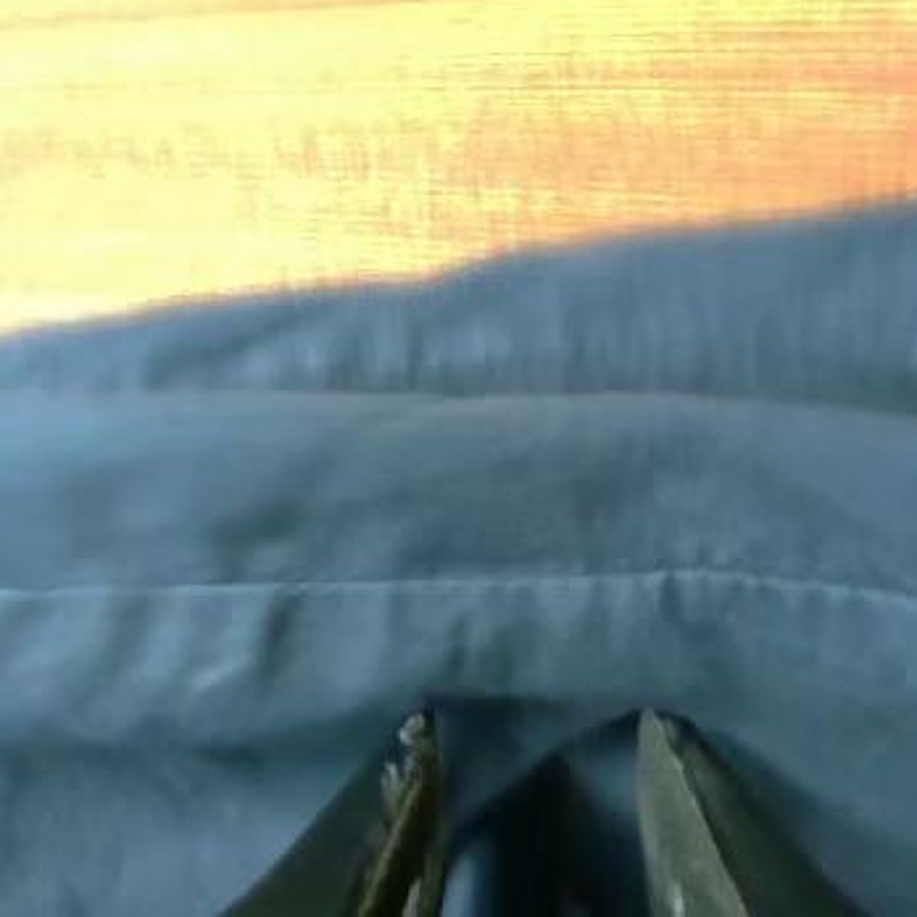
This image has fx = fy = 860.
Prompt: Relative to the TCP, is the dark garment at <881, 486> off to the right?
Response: Yes.

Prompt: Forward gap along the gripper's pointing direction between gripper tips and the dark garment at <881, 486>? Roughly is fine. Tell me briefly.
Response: About 32 millimetres.

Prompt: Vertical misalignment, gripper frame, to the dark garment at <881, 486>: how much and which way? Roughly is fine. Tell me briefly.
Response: Around 17 millimetres up, I think.

